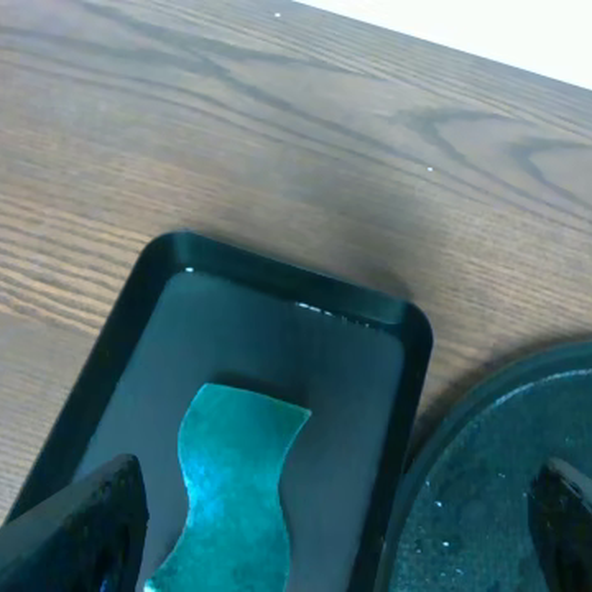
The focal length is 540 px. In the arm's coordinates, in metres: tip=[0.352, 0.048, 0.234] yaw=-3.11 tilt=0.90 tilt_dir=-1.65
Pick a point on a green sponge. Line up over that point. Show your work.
Green sponge: pixel (231, 556)
Where the gripper would land: (282, 523)
Gap right in the picture ≈ -0.027 m
Gap up in the picture ≈ -0.016 m
Picture right, in the arm's axes = (cos(yaw), sin(yaw)) = (cos(-3.11), sin(-3.11)) = (-1.000, -0.032)
Picture up, in the arm's axes = (-sin(yaw), cos(yaw)) = (0.032, -1.000)
Move = gap right · picture right + gap up · picture up = -0.027 · (-1.000, -0.032) + (-0.016) · (0.032, -1.000) = (0.026, 0.017) m
Target = tip + move = (0.352, 0.048) + (0.026, 0.017) = (0.378, 0.065) m
Distance to move = √(0.026² + 0.017²) = 0.031 m
Lined up to begin with (within 0.02 m)? 0.031 ≥ 0.02, so no
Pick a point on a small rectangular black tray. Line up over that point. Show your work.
Small rectangular black tray: pixel (227, 318)
Where the gripper would land: (282, 523)
Gap right in the picture ≈ -0.042 m
Gap up in the picture ≈ 0.127 m
Picture right, in the arm's axes = (cos(yaw), sin(yaw)) = (cos(-3.11), sin(-3.11)) = (-1.000, -0.032)
Picture up, in the arm's axes = (-sin(yaw), cos(yaw)) = (0.032, -1.000)
Move = gap right · picture right + gap up · picture up = -0.042 · (-1.000, -0.032) + 0.127 · (0.032, -1.000) = (0.046, -0.126) m
Target = tip + move = (0.352, 0.048) + (0.046, -0.126) = (0.398, -0.078) m
Distance to move = √(0.046² + (-0.126)²) = 0.134 m
Lined up to begin with (within 0.02 m)? 0.134 ≥ 0.02, so no
